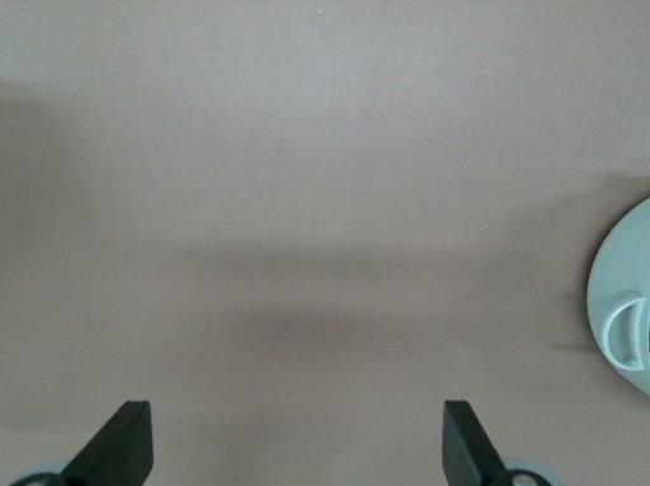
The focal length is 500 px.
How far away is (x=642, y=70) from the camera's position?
0.517 meters

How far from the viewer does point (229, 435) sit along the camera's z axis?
60.8 cm

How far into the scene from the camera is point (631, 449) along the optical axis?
600mm

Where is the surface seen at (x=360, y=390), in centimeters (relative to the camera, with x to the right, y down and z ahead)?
(4.3, 17.6, 59.3)

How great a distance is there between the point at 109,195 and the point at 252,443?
1.111ft

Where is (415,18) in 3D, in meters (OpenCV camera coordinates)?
(0.096, -0.237, 0.511)

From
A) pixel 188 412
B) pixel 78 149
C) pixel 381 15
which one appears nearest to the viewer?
pixel 381 15

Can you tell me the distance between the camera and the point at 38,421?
2.000 ft

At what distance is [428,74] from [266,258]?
0.269 meters

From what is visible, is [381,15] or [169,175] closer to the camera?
[381,15]

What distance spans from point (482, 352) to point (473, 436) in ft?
1.582

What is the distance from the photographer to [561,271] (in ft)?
1.839

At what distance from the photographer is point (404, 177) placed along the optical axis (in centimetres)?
54.4

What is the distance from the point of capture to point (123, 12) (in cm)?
51.6

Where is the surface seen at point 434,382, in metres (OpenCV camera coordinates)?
(0.130, 0.164, 0.589)

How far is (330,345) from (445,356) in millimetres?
135

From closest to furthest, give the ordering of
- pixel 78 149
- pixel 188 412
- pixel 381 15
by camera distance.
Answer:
pixel 381 15, pixel 78 149, pixel 188 412

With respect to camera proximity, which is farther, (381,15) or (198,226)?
(198,226)

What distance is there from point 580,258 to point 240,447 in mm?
459

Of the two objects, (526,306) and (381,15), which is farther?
(526,306)

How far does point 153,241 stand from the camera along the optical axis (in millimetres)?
564

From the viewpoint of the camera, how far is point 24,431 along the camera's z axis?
612mm

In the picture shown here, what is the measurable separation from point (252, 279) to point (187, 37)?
27.4 centimetres
